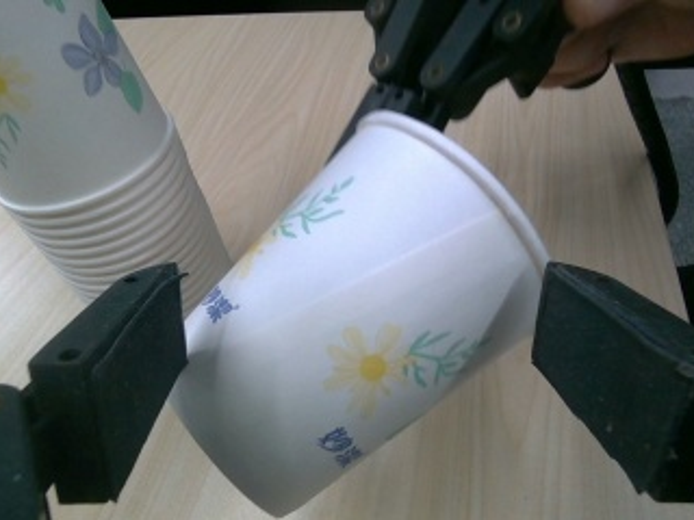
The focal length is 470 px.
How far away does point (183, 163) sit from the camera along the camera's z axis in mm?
191

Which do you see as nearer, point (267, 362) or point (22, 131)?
point (267, 362)

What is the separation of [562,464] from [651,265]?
12.0 cm

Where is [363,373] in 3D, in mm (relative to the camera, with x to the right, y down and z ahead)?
(3, 22, 90)

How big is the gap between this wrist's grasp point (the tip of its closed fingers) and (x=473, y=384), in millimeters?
120

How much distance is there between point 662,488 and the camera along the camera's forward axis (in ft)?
0.224

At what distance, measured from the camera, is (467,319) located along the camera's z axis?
0.300 feet

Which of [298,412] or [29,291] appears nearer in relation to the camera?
[298,412]

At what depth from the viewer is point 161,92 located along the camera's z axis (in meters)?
0.415

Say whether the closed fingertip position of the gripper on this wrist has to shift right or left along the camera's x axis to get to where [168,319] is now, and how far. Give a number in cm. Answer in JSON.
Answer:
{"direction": "left", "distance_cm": 3.5}

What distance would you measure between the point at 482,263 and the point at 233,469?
0.066 m

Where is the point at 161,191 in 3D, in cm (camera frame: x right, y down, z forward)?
(-7.2, -2.6, 17.7)

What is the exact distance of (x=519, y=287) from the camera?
94 millimetres

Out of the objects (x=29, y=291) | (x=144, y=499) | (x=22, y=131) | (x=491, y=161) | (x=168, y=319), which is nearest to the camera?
(x=168, y=319)

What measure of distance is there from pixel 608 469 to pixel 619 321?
0.144 m

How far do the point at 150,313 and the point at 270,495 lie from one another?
0.050 meters

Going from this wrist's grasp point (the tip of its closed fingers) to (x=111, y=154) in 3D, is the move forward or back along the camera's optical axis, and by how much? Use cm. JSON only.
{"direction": "forward", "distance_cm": 4.2}

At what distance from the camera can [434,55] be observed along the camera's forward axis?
138 mm

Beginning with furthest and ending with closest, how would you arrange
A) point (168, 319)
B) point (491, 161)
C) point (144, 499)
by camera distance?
point (491, 161), point (144, 499), point (168, 319)

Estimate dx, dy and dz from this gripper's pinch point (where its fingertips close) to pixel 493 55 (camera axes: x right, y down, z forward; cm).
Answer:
(3.9, -6.4, 1.9)

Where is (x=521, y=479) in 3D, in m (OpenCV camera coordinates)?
(0.066, 0.084, 0.183)

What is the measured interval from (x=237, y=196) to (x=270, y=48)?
214 millimetres

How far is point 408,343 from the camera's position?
0.090m

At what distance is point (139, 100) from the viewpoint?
16.2 cm

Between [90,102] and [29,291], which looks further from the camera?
[29,291]

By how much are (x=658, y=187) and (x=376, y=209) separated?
11.18 inches

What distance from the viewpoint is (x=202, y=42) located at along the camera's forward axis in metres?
0.478
